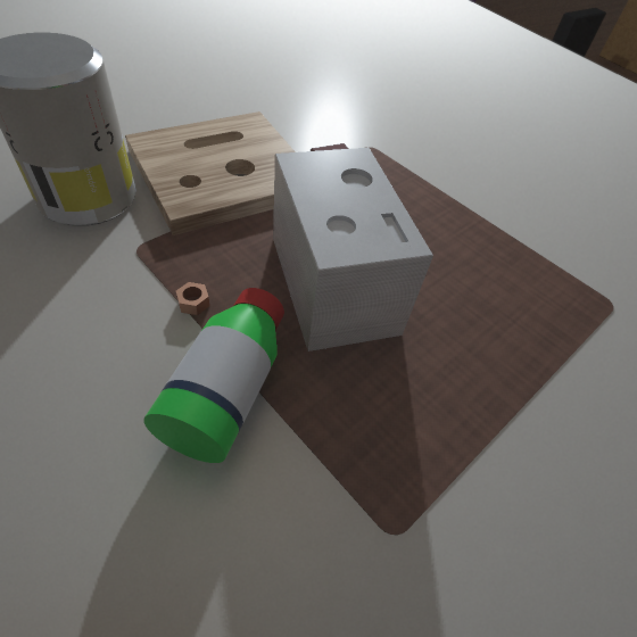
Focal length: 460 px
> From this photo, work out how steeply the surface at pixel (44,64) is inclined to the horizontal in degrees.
0
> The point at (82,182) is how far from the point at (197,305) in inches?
5
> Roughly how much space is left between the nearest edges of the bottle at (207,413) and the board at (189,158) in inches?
4
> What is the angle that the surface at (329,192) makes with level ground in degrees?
0
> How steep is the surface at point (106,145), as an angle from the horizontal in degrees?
90
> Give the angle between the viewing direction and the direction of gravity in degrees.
39
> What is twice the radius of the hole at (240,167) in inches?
1
